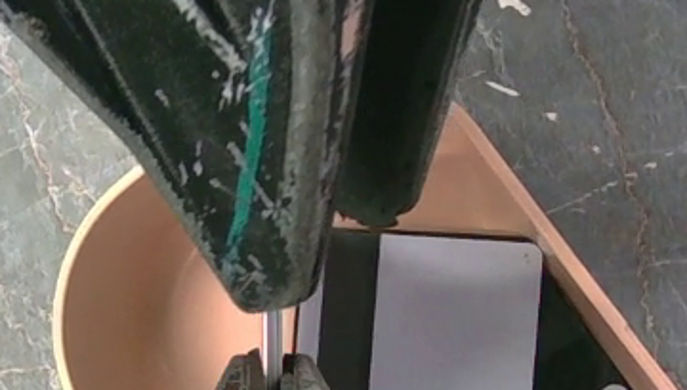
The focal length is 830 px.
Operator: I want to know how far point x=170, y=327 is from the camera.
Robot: 7.9 inches, roughly.
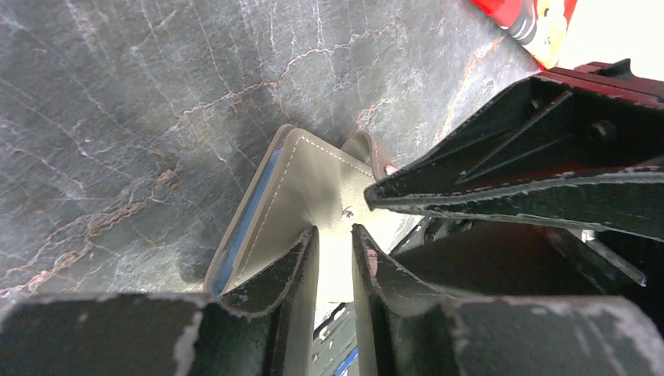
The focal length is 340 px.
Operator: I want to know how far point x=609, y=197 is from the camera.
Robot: 3.3 inches, roughly.
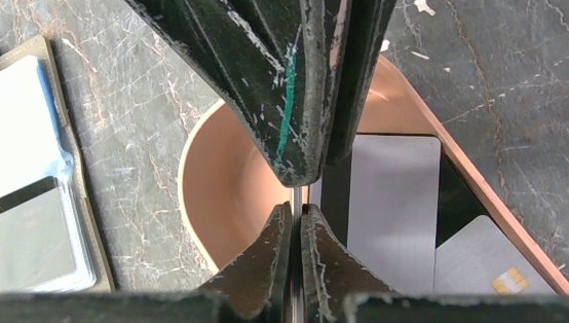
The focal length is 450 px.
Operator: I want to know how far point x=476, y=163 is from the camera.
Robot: 7.2 inches, roughly.
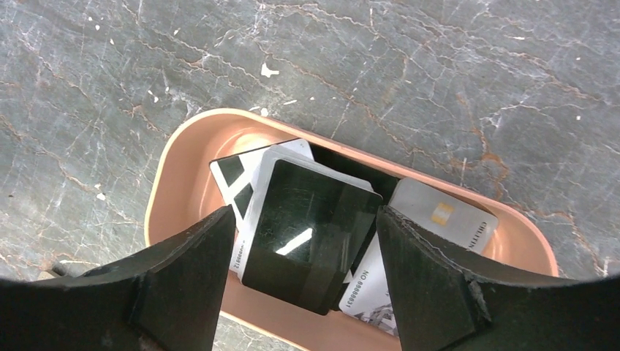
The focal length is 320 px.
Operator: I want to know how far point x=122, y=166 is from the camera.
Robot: 8.3 inches, roughly.
